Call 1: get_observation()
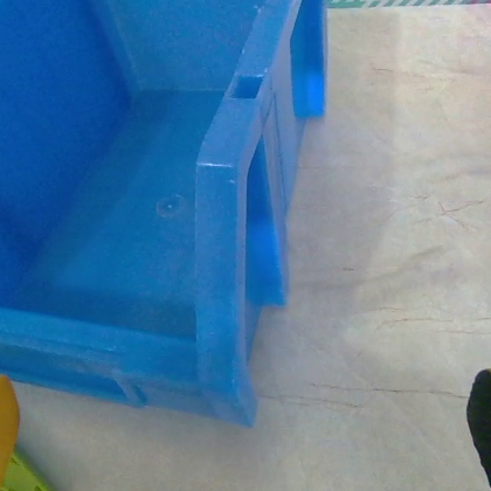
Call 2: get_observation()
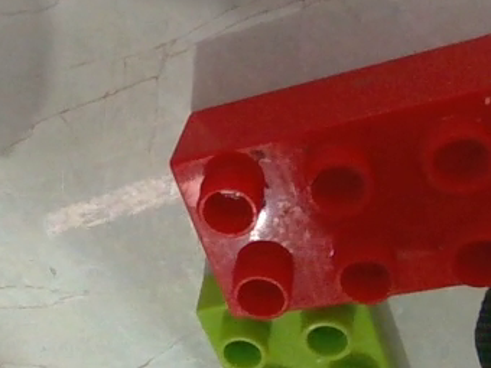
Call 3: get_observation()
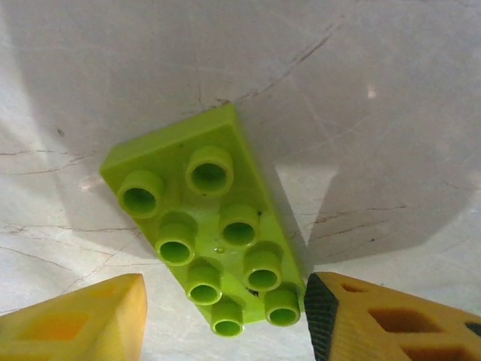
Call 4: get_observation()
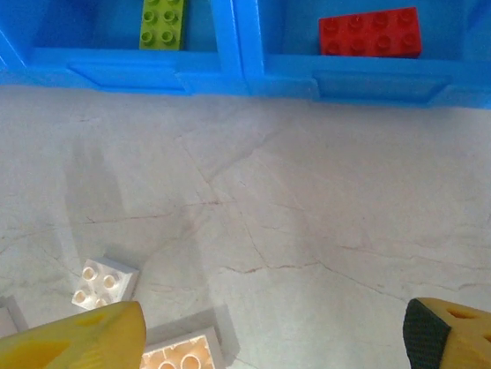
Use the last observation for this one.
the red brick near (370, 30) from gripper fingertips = 20.3 cm.
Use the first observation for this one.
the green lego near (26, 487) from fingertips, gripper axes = Left 7.9 cm / down 8.9 cm / forward 4.0 cm.
